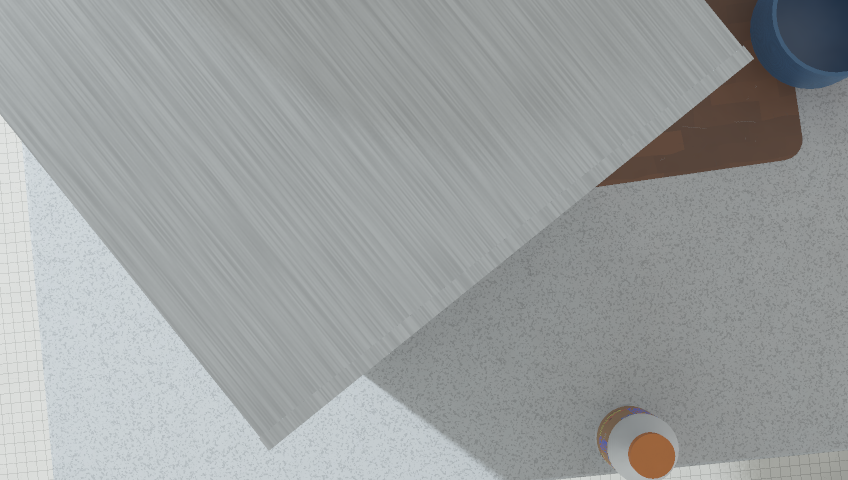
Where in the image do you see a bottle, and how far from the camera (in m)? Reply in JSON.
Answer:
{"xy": [636, 443], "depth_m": 1.127}

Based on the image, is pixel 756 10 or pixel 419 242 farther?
pixel 756 10

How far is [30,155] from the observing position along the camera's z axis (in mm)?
1271

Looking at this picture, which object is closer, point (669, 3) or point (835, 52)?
point (669, 3)

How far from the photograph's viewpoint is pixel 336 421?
49.91 inches

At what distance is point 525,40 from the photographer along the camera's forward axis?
24.32 inches

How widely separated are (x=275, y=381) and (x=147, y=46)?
0.131 metres

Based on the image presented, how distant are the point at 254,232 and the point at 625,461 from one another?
0.592 meters

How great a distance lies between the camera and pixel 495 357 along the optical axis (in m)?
1.269

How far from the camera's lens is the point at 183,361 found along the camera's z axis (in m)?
1.268

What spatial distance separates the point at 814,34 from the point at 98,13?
0.777m

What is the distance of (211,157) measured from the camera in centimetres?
61.6

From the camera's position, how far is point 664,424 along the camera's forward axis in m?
1.167

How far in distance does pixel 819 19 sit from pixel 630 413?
1.101 ft

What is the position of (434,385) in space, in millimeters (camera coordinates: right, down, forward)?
(8, 109, 1269)

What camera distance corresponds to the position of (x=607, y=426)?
121.3cm

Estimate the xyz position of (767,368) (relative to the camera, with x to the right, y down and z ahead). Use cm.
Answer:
(25.9, 9.7, 127.0)
